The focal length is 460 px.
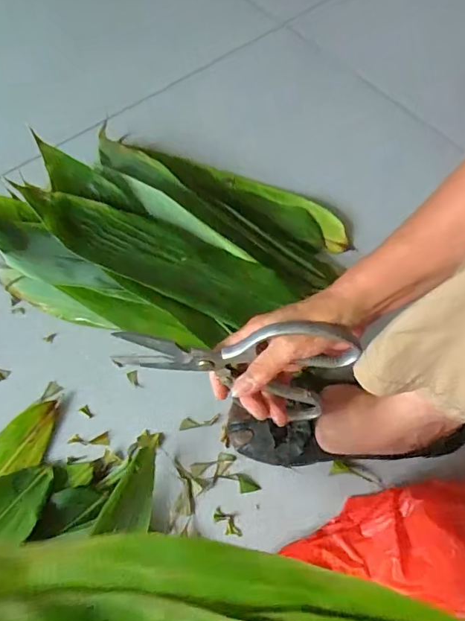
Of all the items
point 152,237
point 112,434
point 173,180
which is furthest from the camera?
point 173,180

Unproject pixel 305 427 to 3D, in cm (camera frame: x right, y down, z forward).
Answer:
(7.2, 11.7, 45.5)

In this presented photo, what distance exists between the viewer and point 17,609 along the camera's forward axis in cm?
23.4

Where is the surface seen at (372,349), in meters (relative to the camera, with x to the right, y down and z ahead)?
(0.094, 0.027, 0.319)

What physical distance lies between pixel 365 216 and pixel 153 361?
2.029 ft

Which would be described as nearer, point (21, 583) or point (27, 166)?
point (21, 583)

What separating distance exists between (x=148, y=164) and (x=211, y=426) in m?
0.365

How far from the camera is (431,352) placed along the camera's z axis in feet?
1.003

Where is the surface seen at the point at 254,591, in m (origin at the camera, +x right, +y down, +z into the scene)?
(0.013, 0.163, 0.253)

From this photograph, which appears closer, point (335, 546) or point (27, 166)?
point (335, 546)

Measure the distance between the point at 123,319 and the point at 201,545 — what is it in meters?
0.302

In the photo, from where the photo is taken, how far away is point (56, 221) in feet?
1.715

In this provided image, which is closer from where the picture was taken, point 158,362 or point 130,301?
point 158,362

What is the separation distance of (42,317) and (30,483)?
0.202 meters

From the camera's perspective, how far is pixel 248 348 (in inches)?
14.64

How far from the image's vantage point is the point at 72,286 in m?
0.495

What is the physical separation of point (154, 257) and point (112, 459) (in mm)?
232

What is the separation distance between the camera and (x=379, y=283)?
14.66 inches

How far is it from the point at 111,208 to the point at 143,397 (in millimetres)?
233

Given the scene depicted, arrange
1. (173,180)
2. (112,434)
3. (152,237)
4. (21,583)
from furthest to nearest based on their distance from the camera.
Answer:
1. (173,180)
2. (152,237)
3. (112,434)
4. (21,583)

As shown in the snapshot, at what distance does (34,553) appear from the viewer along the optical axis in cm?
24.6

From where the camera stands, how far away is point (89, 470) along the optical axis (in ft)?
1.511

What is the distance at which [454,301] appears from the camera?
0.261m
